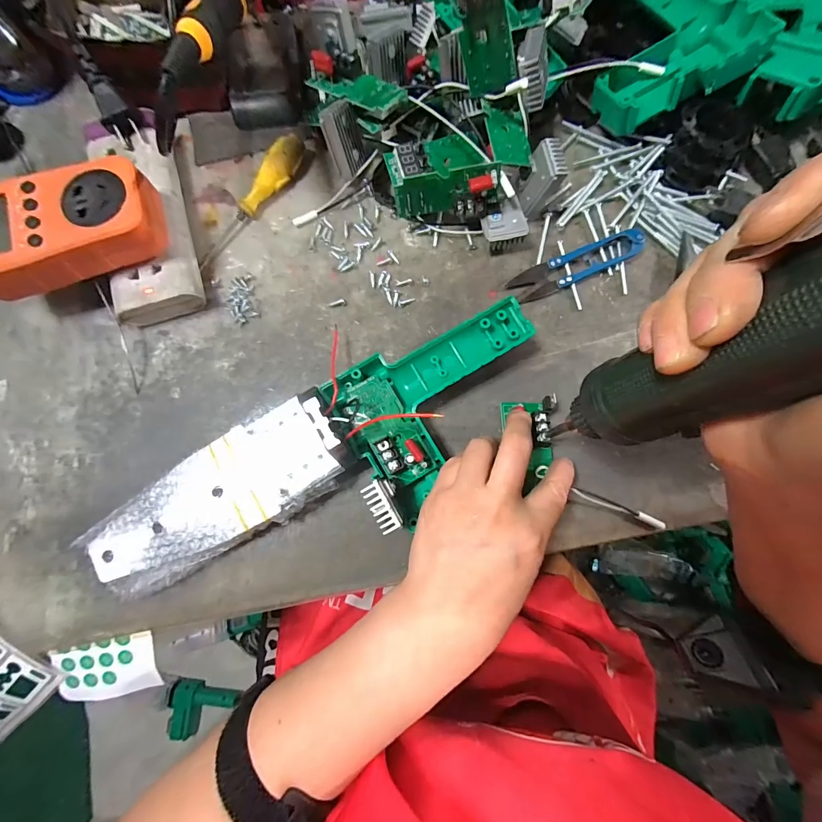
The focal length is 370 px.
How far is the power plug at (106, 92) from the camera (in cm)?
28.0
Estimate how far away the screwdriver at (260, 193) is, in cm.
30.3
